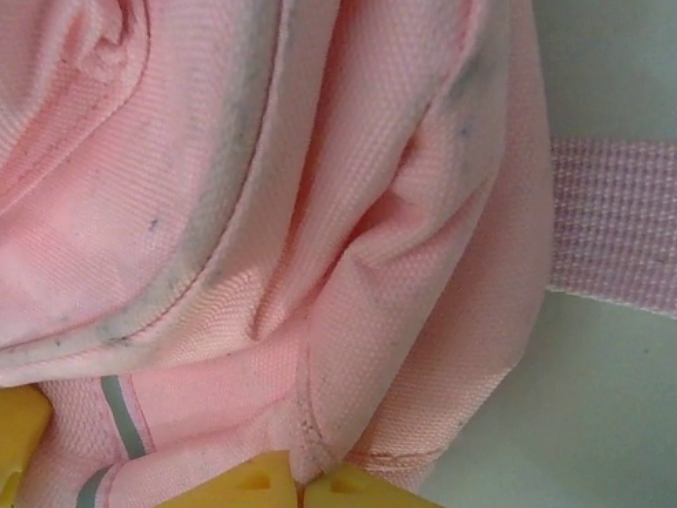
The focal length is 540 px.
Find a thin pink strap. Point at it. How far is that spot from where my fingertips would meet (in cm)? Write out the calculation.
Where the fingertips would meet: pixel (305, 485), depth ≈ 9.4 cm
Thin pink strap: pixel (647, 236), depth ≈ 8.6 cm
Forward = object depth - fingertip depth = 8.6 - 9.4 = -0.8 cm
Right of the fingertips ≈ 5.5 cm
Down from the fingertips ≈ -4.3 cm
Distance = √(forward² + right² + down²) = √((-0.8)² + 5.5² + (-4.3)²) = 7.0 cm
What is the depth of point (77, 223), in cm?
10.2
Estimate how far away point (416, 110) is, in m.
0.070
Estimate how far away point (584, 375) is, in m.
0.091
